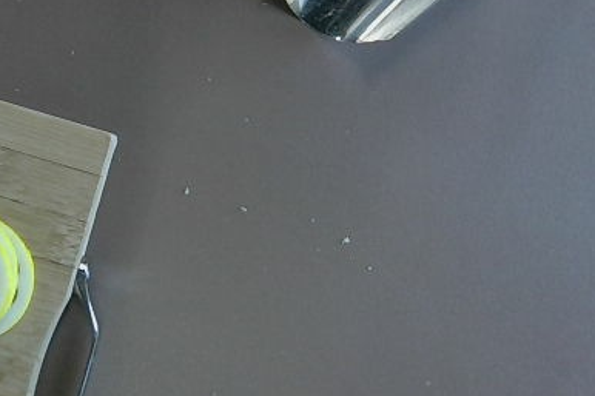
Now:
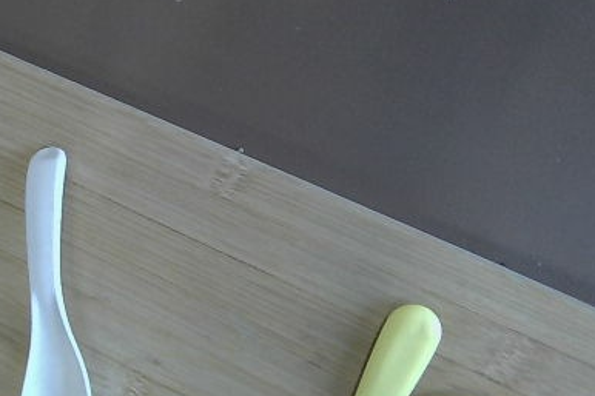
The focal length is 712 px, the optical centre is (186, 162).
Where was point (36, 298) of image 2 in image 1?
out of view
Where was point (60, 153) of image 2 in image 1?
out of view
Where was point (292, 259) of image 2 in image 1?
out of view
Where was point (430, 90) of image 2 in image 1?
out of view
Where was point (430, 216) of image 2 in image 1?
out of view
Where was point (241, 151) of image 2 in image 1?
out of view
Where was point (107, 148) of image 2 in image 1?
out of view
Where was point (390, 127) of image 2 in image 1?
out of view
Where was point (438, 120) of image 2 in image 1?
out of view
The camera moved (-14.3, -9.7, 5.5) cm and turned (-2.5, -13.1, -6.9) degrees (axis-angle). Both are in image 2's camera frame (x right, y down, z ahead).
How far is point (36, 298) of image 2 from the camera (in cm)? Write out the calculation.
Match in image 1: out of view, so can't triangulate
Depth ≈ 31.7 cm
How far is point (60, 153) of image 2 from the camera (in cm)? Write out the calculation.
Match in image 1: out of view, so can't triangulate
Depth ≈ 32.2 cm
